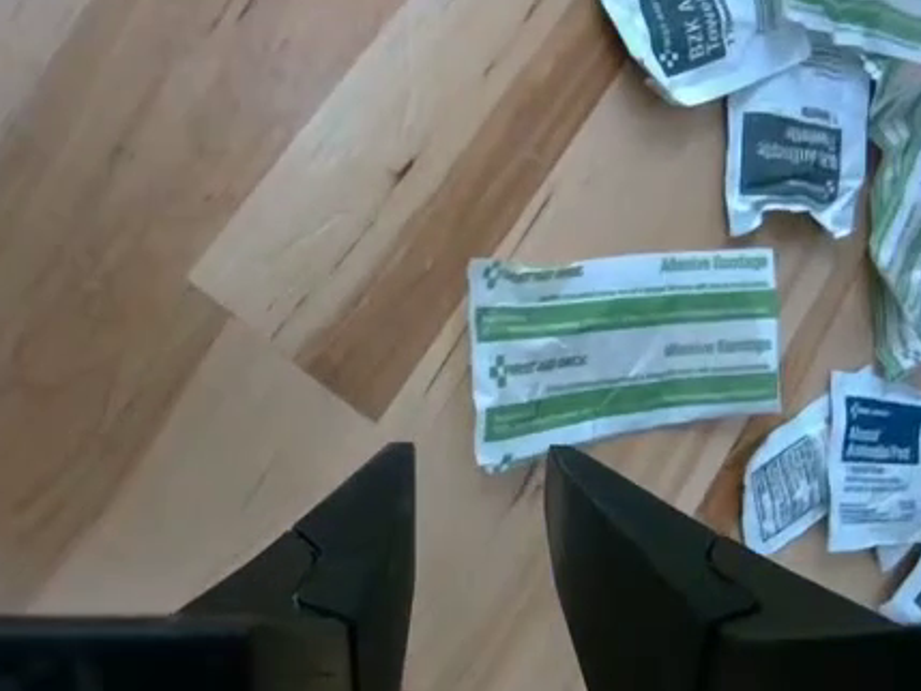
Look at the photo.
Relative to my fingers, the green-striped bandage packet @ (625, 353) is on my right.
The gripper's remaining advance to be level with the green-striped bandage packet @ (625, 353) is 2.2 inches.
